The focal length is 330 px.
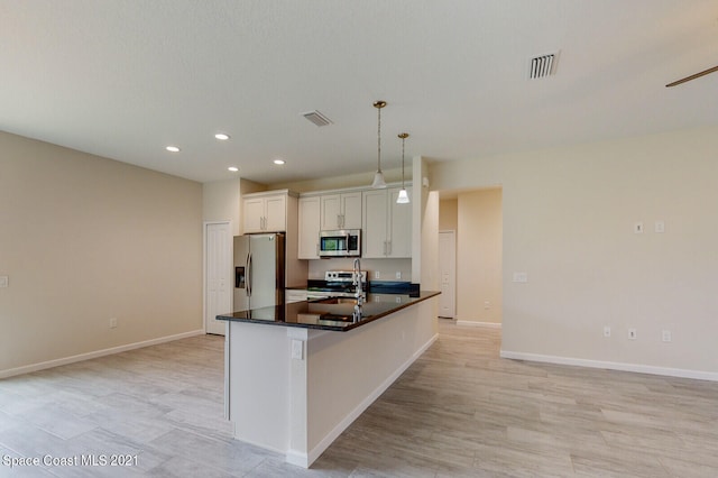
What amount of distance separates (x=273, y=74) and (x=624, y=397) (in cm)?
429

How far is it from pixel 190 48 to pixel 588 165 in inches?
176

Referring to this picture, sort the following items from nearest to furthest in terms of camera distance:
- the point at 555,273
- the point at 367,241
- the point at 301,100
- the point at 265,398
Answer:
the point at 265,398 → the point at 301,100 → the point at 555,273 → the point at 367,241

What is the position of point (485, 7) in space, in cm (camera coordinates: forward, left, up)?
(189, -72, 132)

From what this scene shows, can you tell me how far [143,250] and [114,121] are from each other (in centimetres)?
241

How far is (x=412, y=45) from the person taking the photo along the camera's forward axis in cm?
222

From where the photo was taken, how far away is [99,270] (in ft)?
15.4

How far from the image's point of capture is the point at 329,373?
2.40 meters

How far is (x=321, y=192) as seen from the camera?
5.61 meters

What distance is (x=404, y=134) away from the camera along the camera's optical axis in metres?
3.84

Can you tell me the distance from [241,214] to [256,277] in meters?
1.22

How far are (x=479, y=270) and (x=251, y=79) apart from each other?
219 inches

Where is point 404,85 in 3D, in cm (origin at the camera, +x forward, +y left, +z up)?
(274, -38, 126)

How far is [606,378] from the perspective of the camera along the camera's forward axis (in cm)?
367

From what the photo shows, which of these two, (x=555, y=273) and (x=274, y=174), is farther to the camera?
(x=274, y=174)

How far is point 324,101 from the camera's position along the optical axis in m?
3.03

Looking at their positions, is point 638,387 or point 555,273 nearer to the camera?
point 638,387

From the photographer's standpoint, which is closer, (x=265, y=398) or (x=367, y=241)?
(x=265, y=398)

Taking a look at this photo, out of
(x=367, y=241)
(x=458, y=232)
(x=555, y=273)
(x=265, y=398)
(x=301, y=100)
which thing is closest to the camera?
(x=265, y=398)

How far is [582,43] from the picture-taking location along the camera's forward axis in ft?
7.19

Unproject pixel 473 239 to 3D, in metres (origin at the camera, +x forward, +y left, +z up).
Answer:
(6.75, -2.34, -0.01)

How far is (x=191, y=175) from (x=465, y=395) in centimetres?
532

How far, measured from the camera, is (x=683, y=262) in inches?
147
